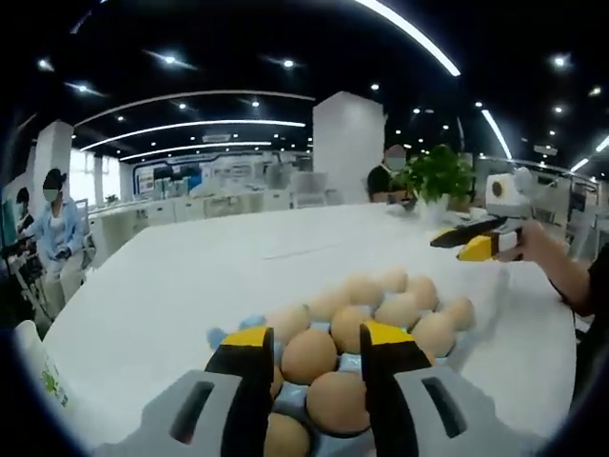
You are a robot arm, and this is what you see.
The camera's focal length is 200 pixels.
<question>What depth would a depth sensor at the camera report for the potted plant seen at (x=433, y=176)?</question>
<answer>26.3 inches</answer>
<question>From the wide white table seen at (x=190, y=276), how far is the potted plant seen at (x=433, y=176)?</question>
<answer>33.1 inches</answer>
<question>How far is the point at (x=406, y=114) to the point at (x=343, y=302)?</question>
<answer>187.8 inches</answer>
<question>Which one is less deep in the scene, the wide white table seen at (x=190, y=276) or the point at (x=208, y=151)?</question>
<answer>the wide white table seen at (x=190, y=276)</answer>
